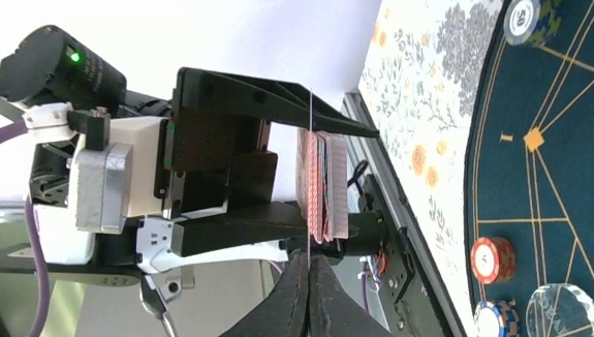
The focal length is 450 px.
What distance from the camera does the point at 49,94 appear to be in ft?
0.904

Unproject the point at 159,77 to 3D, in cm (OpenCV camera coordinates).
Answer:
(-22.9, -15.1, 76.9)

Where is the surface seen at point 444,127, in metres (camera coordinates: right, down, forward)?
(0.163, -0.045, 0.491)

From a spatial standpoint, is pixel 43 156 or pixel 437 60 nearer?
pixel 43 156

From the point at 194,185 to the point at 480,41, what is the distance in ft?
1.014

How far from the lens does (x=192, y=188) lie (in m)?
0.296

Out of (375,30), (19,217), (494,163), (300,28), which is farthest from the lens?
(19,217)

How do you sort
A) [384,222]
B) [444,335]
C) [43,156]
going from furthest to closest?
[384,222] → [444,335] → [43,156]

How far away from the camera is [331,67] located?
2.656ft

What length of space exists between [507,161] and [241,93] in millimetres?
242

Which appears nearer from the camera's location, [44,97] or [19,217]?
[44,97]

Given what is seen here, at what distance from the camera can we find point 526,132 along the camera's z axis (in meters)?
0.356

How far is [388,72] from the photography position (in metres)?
0.650

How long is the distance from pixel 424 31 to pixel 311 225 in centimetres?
36.9

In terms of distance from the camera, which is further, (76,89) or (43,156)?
(43,156)

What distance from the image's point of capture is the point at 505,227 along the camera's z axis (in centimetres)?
37.4

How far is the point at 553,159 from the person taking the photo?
0.326 metres

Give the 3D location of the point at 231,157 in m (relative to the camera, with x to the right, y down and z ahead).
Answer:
(-0.044, -0.007, 0.305)

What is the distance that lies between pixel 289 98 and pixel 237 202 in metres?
0.081

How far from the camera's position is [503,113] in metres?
0.386

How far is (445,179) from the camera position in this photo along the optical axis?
1.585 ft

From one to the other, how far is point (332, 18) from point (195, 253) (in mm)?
571

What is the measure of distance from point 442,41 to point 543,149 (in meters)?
0.211
